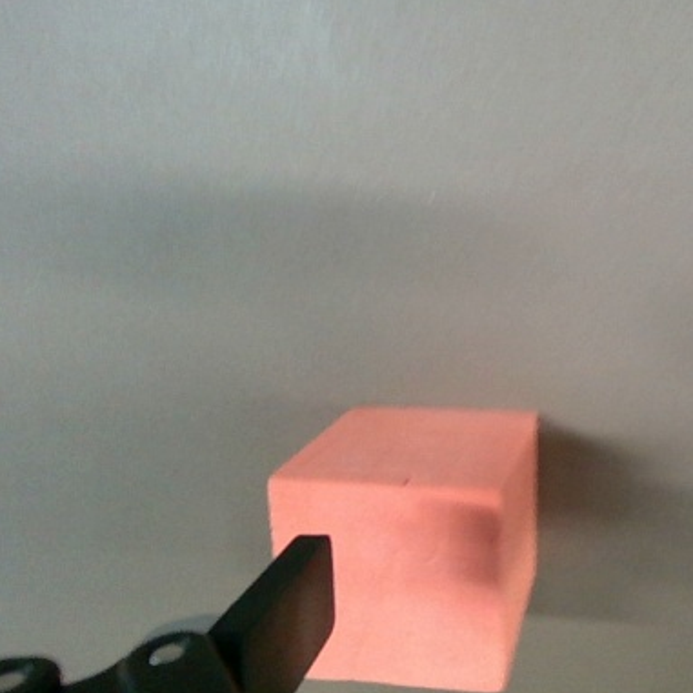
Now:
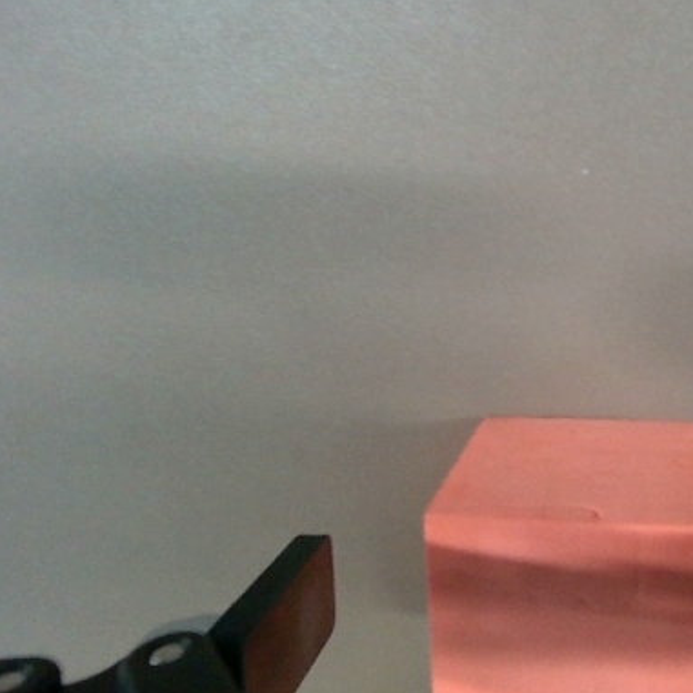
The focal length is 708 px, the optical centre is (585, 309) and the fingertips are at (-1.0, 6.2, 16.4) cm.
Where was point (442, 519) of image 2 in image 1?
[284, 483]
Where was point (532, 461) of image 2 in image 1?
[378, 440]
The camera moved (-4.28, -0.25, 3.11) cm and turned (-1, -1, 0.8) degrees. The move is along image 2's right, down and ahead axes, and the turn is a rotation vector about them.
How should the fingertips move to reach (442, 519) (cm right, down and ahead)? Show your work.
In image 1: (284, 483)
Lens distortion: small
Corrected for the turn = (284, 483) rotated by (1, 1, -0.8) degrees = (302, 473)
Shift in x = 302 - 442 = -140 px
Pixels from centre = 302 - 585 = -283 px
Depth = (focal length × move right - pixels from centre × move ahead) / shift = (708 × (-4.28) - (-283) × 3.11) / (-140) = (-3030.24 - (-880.13)) / (-140) = -2150.11 / (-140) = 15.4 cm
Right of the camera = (x - centre x) × depth / focal length = (442 - 585) × 15.4 / 708 = -3.1 cm
Down from the camera = (y - centre y) × depth / focal length = (519 - 309) × 15.4 / 708 = 4.6 cm
Offset = (right, down, depth) - fingertips = (-3.1, 4.6, 15.4) - (-1.0, 6.2, 16.4) = (-2.1, -1.6, -1.0) cm
Between the fingers? maybe
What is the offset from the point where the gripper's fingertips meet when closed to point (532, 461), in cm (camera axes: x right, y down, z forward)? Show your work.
In image 1: (378, 440)
Lens distortion: small
Corrected for the turn = (378, 440) rotated by (1, 1, -0.8) degrees = (394, 429)
Shift in x = 394 - 532 = -138 px
Pixels from centre = 394 - 585 = -191 px
Depth = (focal length × move right - pixels from centre × move ahead) / shift = (708 × (-4.28) - (-191) × 3.11) / (-138) = (-3030.24 - (-594.01)) / (-138) = -2436.23 / (-138) = 17.7 cm
Right of the camera = (x - centre x) × depth / focal length = (532 - 585) × 17.7 / 708 = -1.3 cm
Down from the camera = (y - centre y) × depth / focal length = (461 - 309) × 17.7 / 708 = 3.8 cm
Offset = (right, down, depth) - fingertips = (-1.3, 3.8, 17.7) - (-1.0, 6.2, 16.4) = (-0.3, -2.4, 1.3) cm
Between the fingers? no
